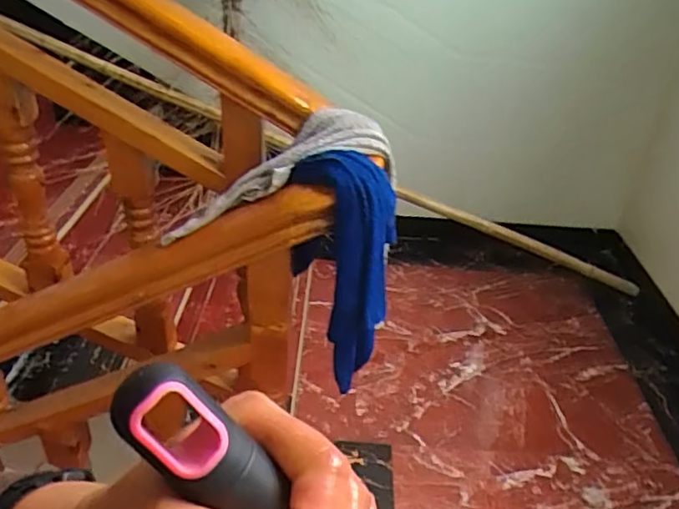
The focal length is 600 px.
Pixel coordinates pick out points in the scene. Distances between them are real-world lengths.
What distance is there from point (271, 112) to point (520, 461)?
1058 mm

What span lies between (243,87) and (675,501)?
1299mm

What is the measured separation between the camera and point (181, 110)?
181.5cm

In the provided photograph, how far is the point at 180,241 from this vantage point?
2.569 ft

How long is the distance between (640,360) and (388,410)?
0.777 metres

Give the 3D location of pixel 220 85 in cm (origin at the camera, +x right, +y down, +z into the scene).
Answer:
(-16.2, -23.0, 81.3)

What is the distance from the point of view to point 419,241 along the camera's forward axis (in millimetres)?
2138

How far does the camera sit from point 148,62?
1.877 m

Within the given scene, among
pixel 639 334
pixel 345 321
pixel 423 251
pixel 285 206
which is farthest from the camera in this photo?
pixel 423 251

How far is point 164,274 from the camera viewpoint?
0.755 meters

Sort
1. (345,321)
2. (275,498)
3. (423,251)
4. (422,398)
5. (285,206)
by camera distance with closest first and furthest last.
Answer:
1. (275,498)
2. (285,206)
3. (345,321)
4. (422,398)
5. (423,251)

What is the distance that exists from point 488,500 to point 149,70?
1.562 metres

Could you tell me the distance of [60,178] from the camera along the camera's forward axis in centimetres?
165.3

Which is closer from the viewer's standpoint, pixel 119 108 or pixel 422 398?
pixel 119 108

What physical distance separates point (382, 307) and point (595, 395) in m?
1.087

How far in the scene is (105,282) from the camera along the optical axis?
2.714ft

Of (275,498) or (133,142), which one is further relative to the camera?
(133,142)

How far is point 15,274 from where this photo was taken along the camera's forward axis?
3.380ft

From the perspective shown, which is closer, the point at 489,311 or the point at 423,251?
the point at 489,311

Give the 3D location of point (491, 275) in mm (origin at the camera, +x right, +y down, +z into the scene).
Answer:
(505, 71, 1989)

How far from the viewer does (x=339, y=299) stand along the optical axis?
2.623ft

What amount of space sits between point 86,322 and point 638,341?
5.327 feet

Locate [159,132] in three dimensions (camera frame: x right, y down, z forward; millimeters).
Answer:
(-258, -176, 859)
